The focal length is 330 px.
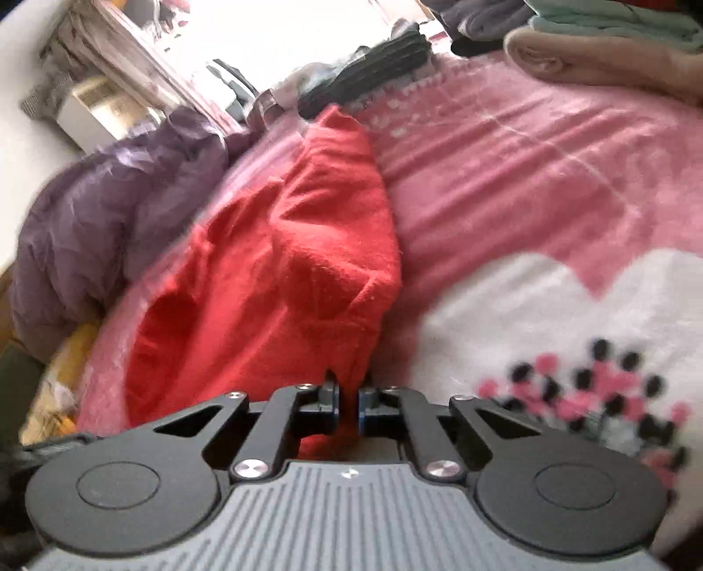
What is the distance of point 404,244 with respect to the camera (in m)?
0.194

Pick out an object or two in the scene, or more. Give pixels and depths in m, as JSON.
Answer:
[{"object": "pink blanket", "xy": [505, 185], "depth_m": 0.167}, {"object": "purple jacket", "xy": [97, 220], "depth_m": 0.645}]

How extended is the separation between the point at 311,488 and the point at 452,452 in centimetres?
3.1

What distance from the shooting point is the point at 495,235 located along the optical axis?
6.21 inches

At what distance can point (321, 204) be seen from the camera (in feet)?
0.616

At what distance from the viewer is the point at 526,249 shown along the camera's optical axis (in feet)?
0.467

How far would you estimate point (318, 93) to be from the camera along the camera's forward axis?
377 mm

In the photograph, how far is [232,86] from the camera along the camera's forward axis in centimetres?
233.6

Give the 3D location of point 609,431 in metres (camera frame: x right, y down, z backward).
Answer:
(0.092, 0.047, -0.080)

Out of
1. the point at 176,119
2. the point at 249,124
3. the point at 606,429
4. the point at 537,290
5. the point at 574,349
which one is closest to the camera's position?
the point at 606,429

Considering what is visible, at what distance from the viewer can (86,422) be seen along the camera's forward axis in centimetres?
40.8

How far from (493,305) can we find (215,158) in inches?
31.60

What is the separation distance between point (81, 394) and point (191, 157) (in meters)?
0.650

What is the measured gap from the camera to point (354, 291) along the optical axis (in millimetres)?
129

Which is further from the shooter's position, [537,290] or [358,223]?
[358,223]

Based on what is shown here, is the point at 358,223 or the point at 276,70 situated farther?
the point at 276,70

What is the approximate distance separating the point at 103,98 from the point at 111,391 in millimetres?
2216

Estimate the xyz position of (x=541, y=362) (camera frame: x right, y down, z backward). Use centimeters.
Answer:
(7.7, 2.6, -11.2)
